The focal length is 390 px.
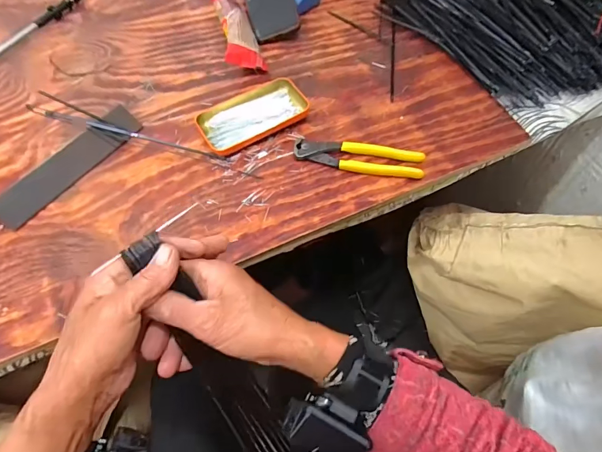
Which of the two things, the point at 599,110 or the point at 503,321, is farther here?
the point at 503,321

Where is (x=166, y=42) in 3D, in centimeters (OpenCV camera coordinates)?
(-21.8, -30.1, 65.4)

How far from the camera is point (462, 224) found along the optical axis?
66.4 centimetres

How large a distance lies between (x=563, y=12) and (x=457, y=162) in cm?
29.3

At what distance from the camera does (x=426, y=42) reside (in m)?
0.621

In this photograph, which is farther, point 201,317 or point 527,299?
point 527,299

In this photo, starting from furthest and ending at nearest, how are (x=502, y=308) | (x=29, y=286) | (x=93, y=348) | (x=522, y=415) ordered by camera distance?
(x=502, y=308)
(x=522, y=415)
(x=29, y=286)
(x=93, y=348)

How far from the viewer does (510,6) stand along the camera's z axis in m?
0.562

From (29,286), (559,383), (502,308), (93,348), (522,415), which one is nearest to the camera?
(93,348)

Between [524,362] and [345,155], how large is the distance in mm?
505

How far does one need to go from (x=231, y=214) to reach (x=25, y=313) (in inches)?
9.25

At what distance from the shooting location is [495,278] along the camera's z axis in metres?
0.633

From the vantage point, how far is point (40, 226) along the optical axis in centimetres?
47.8

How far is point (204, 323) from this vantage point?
0.967ft

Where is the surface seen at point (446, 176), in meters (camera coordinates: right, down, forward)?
(0.194, -0.066, 0.499)

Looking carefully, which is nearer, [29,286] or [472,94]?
[29,286]

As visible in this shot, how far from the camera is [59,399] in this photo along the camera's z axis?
0.270 metres

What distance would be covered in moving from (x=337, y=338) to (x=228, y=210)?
0.234 meters

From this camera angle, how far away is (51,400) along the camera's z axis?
27.0cm

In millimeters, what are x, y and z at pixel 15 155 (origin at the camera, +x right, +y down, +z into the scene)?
(-377, -93, 548)

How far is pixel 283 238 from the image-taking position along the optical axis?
456 millimetres

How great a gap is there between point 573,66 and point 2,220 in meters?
0.772

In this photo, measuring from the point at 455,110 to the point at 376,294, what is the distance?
2.431ft
